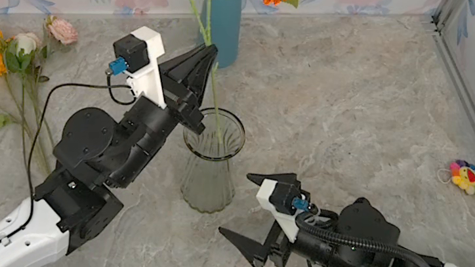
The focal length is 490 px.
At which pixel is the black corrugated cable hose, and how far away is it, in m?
(415, 258), 0.625 m
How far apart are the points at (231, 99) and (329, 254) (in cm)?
47.1
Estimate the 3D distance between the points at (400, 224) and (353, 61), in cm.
39.1
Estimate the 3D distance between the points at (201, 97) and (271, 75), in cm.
53.9
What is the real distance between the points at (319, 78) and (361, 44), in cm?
15.6
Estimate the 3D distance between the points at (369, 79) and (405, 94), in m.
0.083
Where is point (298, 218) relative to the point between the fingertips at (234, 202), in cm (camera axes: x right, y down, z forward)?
8.1, 0.4, -6.4
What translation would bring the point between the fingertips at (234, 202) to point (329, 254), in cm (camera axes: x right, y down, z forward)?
11.8, 4.6, -8.7
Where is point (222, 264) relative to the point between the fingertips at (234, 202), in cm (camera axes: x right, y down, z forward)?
-0.9, 14.0, 11.6
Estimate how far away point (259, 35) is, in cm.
120.7
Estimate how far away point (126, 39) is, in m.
0.535
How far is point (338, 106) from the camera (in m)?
1.073
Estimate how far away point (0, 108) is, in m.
1.058
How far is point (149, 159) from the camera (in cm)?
57.7
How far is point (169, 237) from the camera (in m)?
0.889
